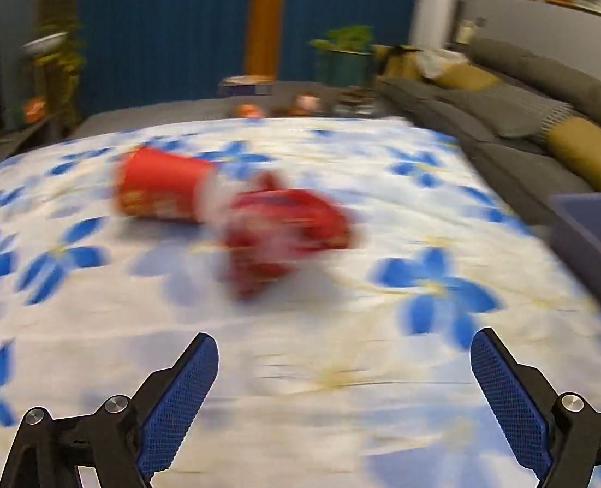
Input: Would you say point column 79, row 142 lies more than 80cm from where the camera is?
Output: No
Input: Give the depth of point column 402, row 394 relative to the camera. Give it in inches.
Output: 6.7in
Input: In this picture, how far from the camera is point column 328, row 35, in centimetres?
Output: 121.8cm
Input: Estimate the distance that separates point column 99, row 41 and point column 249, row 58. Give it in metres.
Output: 1.509m
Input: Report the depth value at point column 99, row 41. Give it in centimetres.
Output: 224.3cm
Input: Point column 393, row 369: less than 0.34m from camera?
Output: Yes
